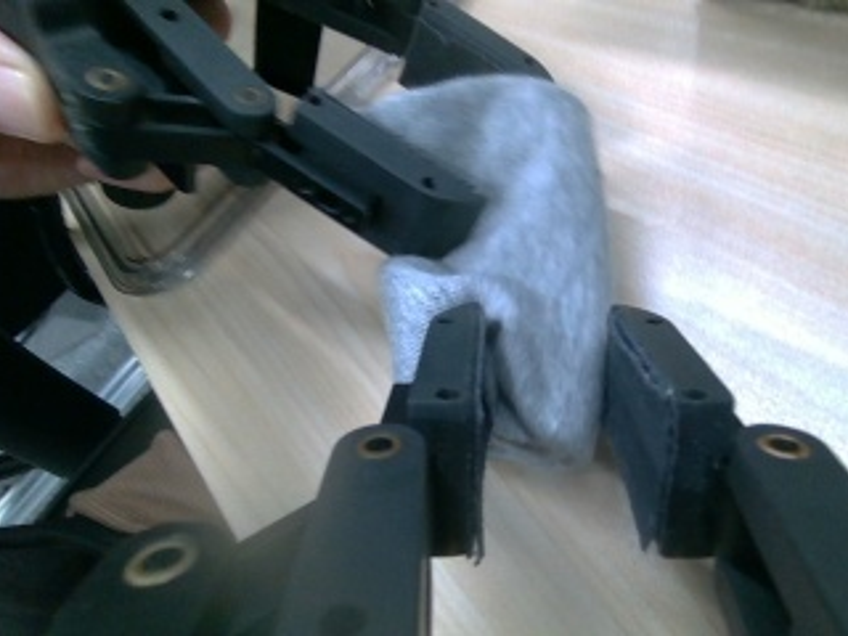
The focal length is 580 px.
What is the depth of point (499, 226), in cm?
9.8
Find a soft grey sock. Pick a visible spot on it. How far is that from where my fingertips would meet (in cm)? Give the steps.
Where the fingertips would meet: pixel (539, 349), depth ≈ 11.2 cm
Soft grey sock: pixel (502, 125), depth ≈ 11.9 cm
Ahead = object depth − fingertip depth = 11.9 − 11.2 = 0.7 cm
Right of the fingertips ≈ -0.7 cm
Down from the fingertips ≈ -4.6 cm
Total distance = √(ahead² + right² + down²) = √(0.7² + (-0.7)² + (-4.6)²) = 4.7 cm
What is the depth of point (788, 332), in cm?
11.5
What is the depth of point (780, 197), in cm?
12.9
